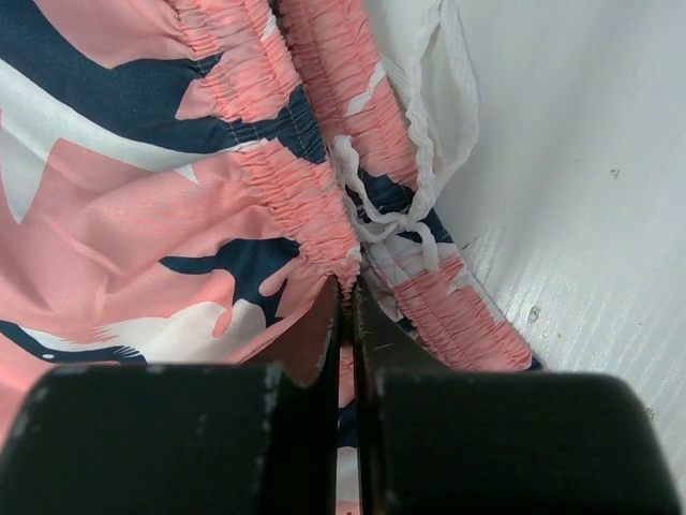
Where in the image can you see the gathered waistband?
(279, 182)

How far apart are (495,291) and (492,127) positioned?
0.215 ft

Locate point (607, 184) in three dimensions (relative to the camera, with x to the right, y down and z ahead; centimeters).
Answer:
(9.9, -3.3, 15.6)

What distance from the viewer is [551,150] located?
15.8cm

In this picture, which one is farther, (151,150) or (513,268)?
(513,268)

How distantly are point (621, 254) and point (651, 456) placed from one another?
15.7cm

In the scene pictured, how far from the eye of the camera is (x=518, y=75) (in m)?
0.156

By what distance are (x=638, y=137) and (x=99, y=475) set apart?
0.615ft

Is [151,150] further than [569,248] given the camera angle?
No

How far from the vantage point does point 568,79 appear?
0.504 feet

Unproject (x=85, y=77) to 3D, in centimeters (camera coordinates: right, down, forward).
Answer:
(-6.6, -4.8, 10.1)

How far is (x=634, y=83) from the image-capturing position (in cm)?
15.0

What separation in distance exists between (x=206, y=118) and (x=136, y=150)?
21 millimetres

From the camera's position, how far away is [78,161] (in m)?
0.109

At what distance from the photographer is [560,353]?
17.0cm

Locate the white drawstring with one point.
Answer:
[429,161]

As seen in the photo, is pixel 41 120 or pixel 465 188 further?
pixel 465 188

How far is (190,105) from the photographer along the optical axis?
10.6cm

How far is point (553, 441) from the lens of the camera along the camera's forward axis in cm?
3.0
